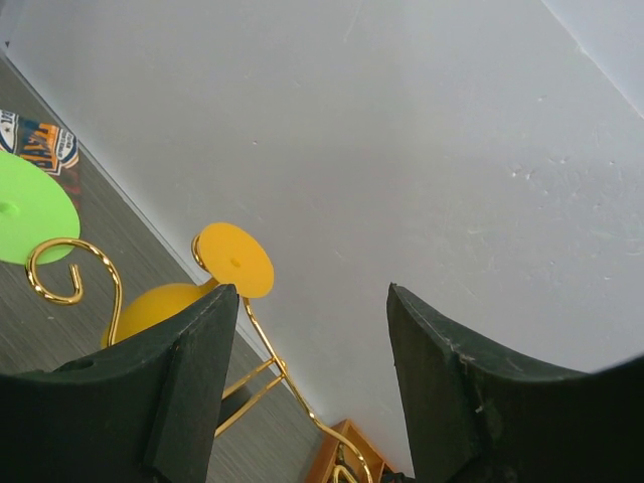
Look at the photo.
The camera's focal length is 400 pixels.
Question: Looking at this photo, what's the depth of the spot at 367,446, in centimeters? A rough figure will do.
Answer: about 62 cm

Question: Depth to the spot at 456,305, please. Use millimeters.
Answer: about 525 mm

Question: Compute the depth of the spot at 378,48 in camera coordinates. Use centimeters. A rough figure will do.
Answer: about 47 cm

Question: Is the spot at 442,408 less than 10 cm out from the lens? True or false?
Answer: true

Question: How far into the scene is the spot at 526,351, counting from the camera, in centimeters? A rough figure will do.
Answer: about 51 cm

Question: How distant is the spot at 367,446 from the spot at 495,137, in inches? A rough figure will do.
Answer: about 19 in

